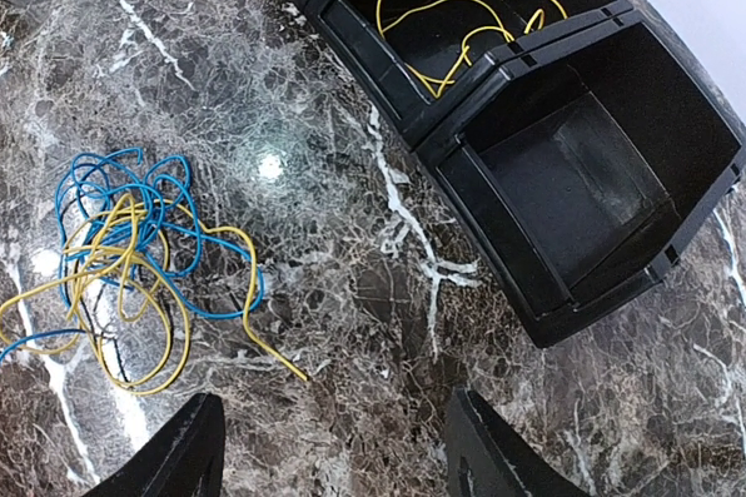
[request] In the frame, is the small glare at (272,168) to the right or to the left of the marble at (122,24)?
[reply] right
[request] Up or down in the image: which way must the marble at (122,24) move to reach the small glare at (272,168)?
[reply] down
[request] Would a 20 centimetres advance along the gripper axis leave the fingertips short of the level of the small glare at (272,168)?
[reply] no
